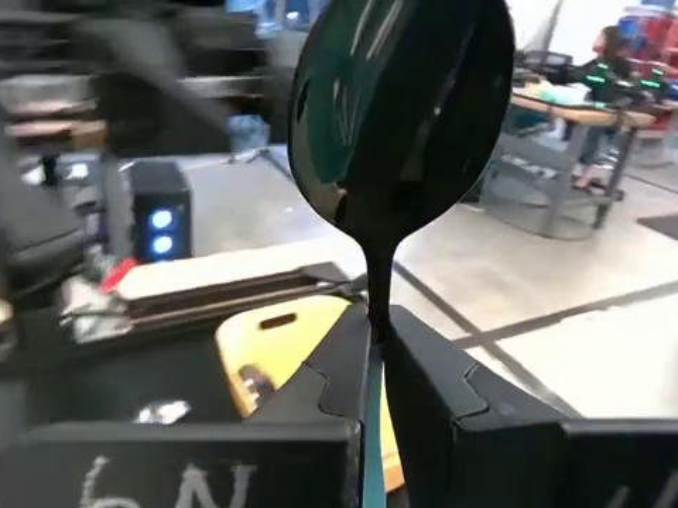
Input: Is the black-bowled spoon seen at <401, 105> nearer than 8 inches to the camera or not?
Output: yes
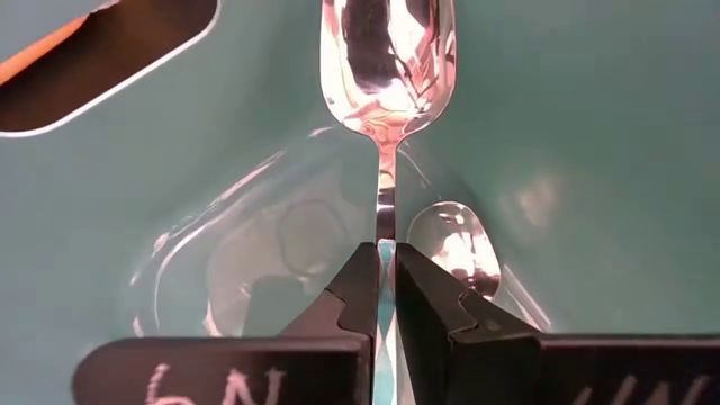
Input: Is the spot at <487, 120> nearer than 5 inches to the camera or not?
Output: no
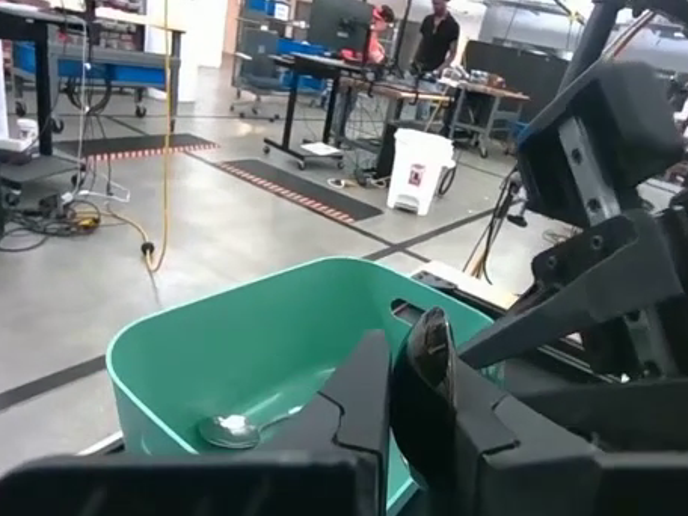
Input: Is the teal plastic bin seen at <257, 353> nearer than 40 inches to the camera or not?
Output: yes
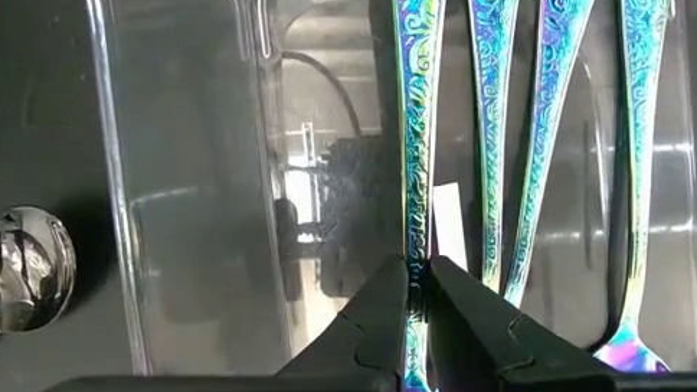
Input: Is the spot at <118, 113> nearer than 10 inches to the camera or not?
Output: yes
